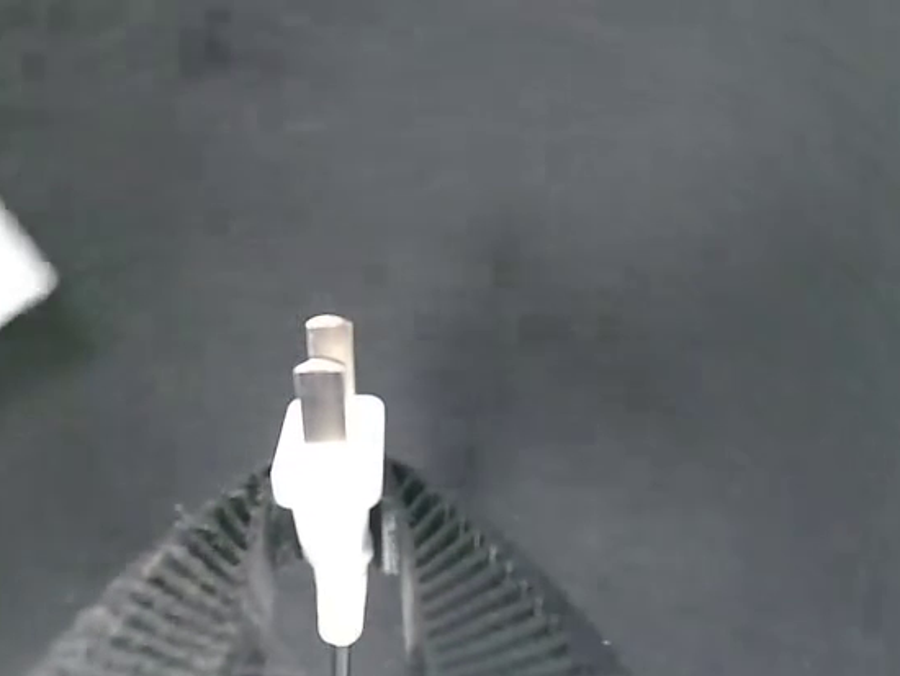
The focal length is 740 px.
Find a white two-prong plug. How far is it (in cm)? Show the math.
Pixel: (328, 467)
Edge pixels: (271, 477), (381, 483)
Span in pixels = √((381 - 271)² + (483 - 477)²) = 110 px
Real span ≈ 1.7 cm
Distance = focal length · real span / span in pixels = 740 · 1.7 / 110 = 11.4 cm
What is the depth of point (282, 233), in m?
0.143
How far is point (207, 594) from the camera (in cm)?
9.4
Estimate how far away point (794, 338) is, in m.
0.147
